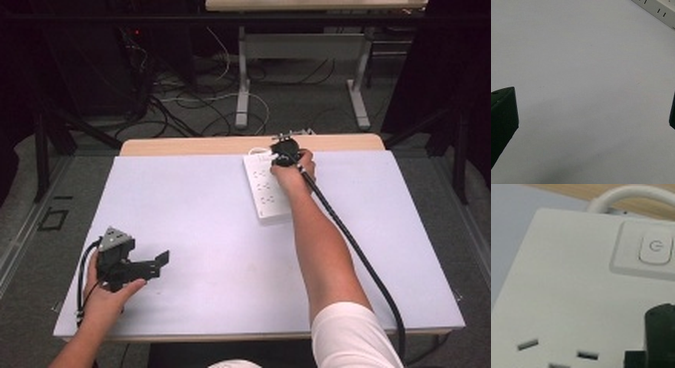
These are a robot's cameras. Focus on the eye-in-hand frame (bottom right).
| the power strip at [570, 329] depth (from camera) | 132 millimeters |
| relative depth point [671, 200] wrt point [617, 334] | 60 millimeters |
| camera depth of point [617, 228] | 156 millimeters |
| the power strip at [570, 329] to the white switch at [653, 249] straight line | 48 millimeters |
| distance point [628, 236] to point [617, 228] | 7 millimeters |
| distance from camera to point [510, 280] | 151 millimeters |
| point [628, 236] depth (from camera) | 151 millimeters |
| depth offset point [507, 261] relative to point [611, 261] | 43 millimeters |
